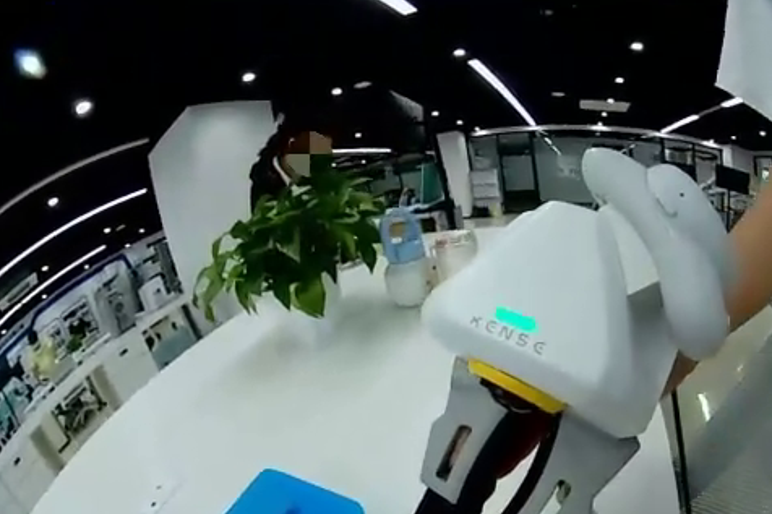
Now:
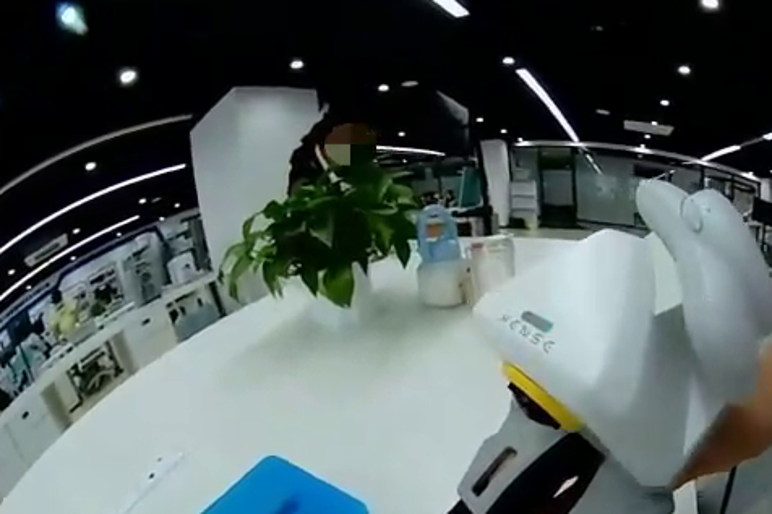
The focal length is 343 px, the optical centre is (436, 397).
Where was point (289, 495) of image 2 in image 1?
[288, 504]
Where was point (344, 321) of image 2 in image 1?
[319, 331]
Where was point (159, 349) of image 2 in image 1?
[140, 378]
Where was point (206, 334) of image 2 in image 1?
[186, 358]
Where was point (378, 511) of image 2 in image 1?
[372, 508]
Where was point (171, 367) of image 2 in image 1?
[155, 394]
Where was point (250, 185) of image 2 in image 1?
[211, 203]
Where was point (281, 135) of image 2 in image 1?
[238, 149]
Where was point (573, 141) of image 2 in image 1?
[530, 126]
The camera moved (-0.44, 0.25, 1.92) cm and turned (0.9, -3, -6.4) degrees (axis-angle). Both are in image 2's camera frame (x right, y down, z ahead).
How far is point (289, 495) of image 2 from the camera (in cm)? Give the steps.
In image 1: (288, 504)
Lens distortion: too large to triangulate
Depth ≈ 28.3 cm
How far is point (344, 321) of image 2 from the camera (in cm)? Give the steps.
In image 1: (319, 331)
Lens distortion: small
Corrected for the turn = (319, 331) rotated by (-0.9, 3, 6.4) degrees = (347, 326)
Parallax in y = 326 - 321 = 5 px, too small to triangulate
Depth ≈ 66.7 cm
